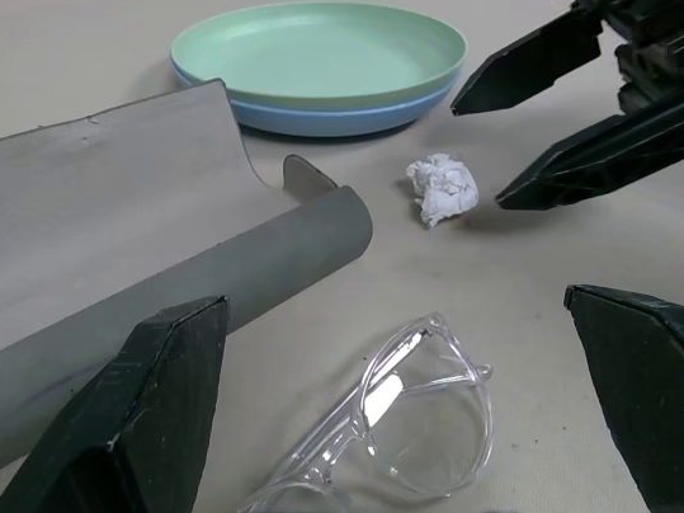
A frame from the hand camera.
The spot at pixel (499, 401) appears at a camera distance of 16.9 centimetres.
From the lens, the light blue plate at pixel (322, 116) is about 25.8 centimetres away.
In this photo, of the spot at pixel (310, 290) and the spot at pixel (494, 474), the one closer to the camera is the spot at pixel (494, 474).
